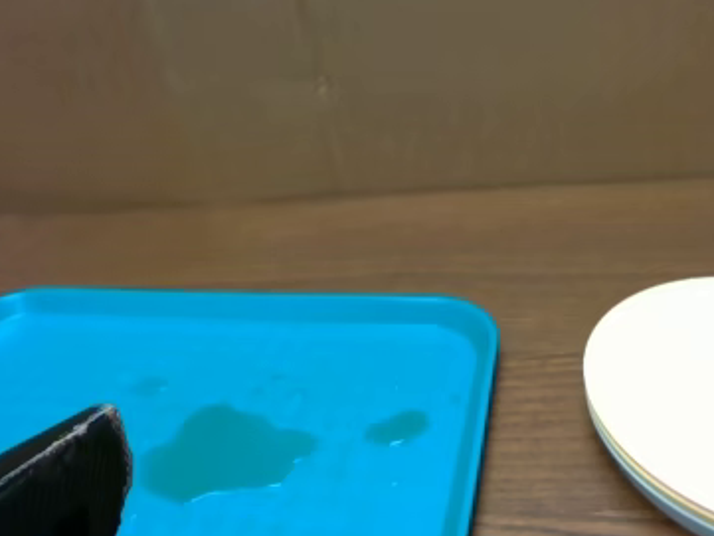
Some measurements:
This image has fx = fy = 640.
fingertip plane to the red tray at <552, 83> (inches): Can't see any red tray.
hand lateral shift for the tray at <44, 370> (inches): 10 left
